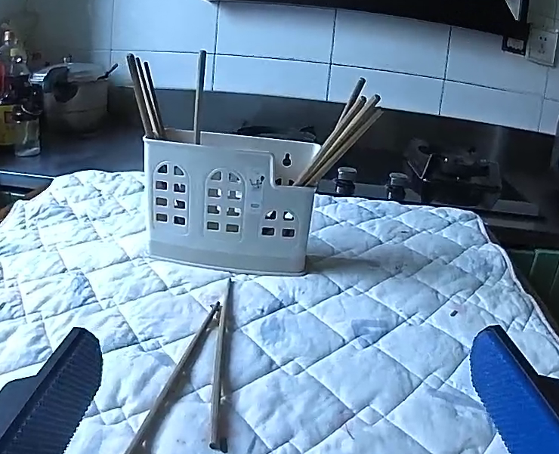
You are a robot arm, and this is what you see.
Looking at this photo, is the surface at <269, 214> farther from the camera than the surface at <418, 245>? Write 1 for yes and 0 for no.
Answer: 0
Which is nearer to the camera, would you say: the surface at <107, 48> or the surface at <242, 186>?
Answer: the surface at <242, 186>
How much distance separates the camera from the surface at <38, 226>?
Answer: 588 mm or so.
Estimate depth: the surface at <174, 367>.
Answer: The depth is 366 mm.
